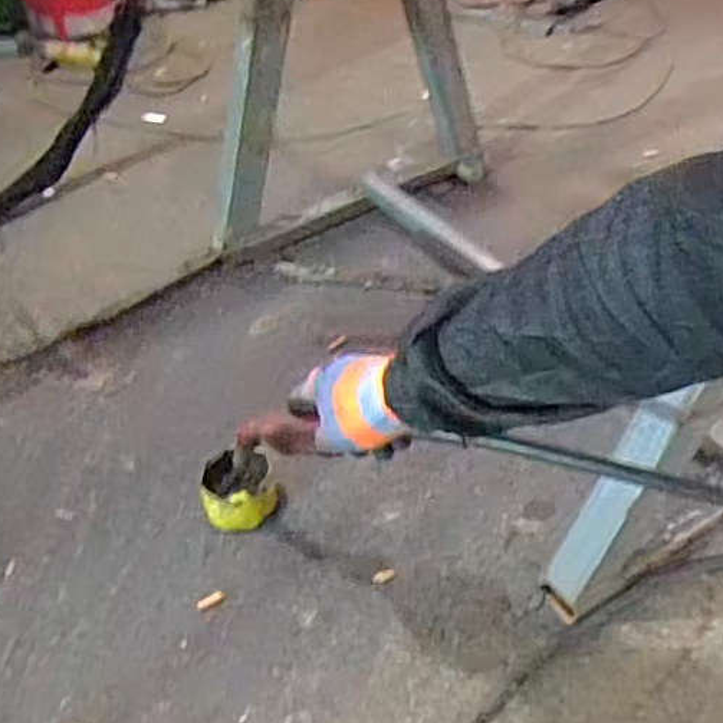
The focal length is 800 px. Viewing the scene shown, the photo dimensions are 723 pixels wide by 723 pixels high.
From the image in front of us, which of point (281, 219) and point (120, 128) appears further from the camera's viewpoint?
point (120, 128)

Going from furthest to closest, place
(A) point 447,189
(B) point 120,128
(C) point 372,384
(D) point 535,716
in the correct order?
(B) point 120,128
(A) point 447,189
(D) point 535,716
(C) point 372,384

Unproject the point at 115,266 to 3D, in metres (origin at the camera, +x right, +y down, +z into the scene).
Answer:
(-0.361, -0.139, 1.172)

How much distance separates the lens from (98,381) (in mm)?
1029

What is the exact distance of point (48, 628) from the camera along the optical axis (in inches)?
30.96

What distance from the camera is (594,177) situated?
1359 mm

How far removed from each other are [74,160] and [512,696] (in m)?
1.094

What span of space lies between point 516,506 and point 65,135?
979mm

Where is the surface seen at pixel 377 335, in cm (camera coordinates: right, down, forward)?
(2.2, -3.6, 109.9)

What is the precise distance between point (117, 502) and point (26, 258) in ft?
1.631

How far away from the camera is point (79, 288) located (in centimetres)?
116.2

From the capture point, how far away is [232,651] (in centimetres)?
76.7

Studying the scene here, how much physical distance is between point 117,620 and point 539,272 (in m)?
0.572

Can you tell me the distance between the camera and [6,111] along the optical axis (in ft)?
5.286

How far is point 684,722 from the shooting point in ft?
2.327

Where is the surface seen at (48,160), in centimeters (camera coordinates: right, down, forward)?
(-52.9, -34.0, 134.0)

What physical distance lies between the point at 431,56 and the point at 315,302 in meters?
0.478

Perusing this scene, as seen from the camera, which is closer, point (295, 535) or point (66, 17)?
point (295, 535)

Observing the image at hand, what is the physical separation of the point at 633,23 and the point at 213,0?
1.030 meters

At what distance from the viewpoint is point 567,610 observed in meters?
0.779

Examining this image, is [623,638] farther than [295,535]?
No

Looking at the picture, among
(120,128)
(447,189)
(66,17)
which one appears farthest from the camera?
(66,17)

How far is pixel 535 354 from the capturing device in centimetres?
46.0
